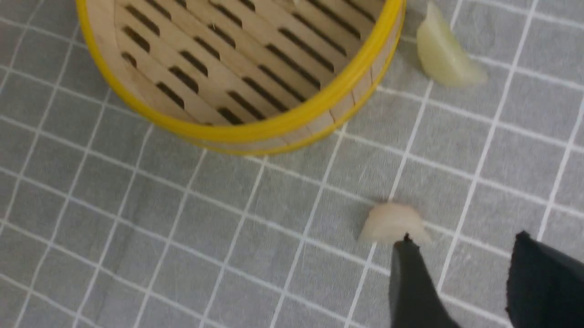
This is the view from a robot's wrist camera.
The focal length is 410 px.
pixel [378, 202] z distance from camera (m): 0.296
farther of pixel [450, 118] and pixel [29, 259]: pixel [29, 259]
distance from camera to pixel [183, 81] (m): 0.313
spatial distance pixel [378, 202] to pixel [183, 81] (m): 0.171
pixel [493, 76] z distance from camera (m): 0.292
distance between pixel [440, 14] and pixel [450, 118] (m): 0.072
